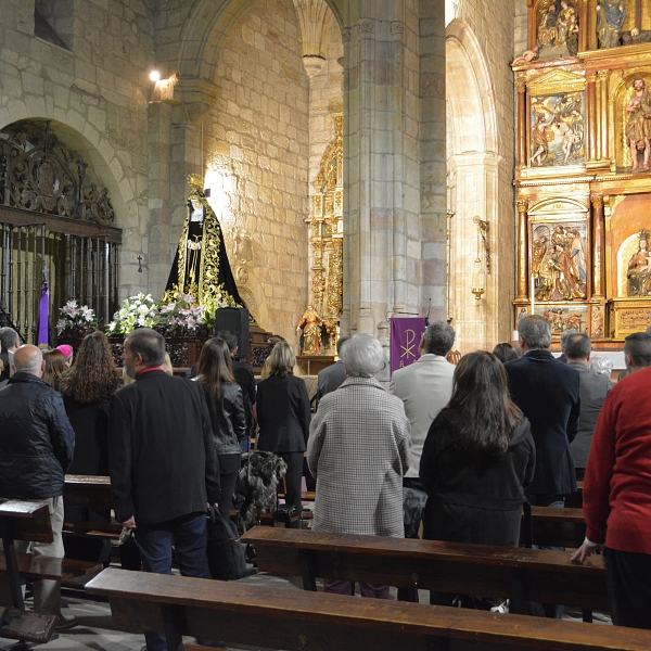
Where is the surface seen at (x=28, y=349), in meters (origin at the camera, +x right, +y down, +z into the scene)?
(-1.50, 0.12, 4.49)

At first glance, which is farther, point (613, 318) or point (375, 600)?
point (613, 318)

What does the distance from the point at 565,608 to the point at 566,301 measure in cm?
1483

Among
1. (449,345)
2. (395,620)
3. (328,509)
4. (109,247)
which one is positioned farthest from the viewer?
(109,247)

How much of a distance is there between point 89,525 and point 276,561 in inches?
74.5

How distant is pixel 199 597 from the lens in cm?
287

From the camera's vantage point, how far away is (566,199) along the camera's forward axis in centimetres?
1948

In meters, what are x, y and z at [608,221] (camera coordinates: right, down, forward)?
(6.02, -2.21, 18.95)

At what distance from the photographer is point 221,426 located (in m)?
5.20

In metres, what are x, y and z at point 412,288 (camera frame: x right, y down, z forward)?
(1.19, -0.51, 12.14)

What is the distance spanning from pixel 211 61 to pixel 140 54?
116cm

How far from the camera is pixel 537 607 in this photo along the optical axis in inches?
169

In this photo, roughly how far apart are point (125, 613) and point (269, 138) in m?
15.1

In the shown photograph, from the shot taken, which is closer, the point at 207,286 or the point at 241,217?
the point at 207,286

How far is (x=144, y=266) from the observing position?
1421 cm

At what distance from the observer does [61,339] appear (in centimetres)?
1195

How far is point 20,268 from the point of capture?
12.0 metres

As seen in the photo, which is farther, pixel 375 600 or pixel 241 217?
pixel 241 217

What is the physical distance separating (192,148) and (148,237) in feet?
5.54

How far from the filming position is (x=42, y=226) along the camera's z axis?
11.9m

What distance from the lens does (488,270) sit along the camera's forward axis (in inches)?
749

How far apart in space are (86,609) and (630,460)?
3.34 metres

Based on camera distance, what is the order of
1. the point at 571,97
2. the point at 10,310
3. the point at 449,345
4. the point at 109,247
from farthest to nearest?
1. the point at 571,97
2. the point at 109,247
3. the point at 10,310
4. the point at 449,345
